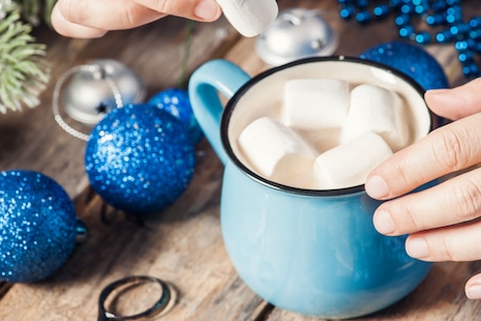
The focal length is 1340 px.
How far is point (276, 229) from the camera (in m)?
0.47
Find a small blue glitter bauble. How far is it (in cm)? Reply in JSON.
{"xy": [20, 226], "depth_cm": 50.2}
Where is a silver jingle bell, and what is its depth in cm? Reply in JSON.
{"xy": [296, 37], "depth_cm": 60.2}
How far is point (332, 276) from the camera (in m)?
0.48
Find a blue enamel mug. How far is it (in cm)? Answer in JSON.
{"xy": [304, 221], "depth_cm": 46.5}
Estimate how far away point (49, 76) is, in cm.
60.5
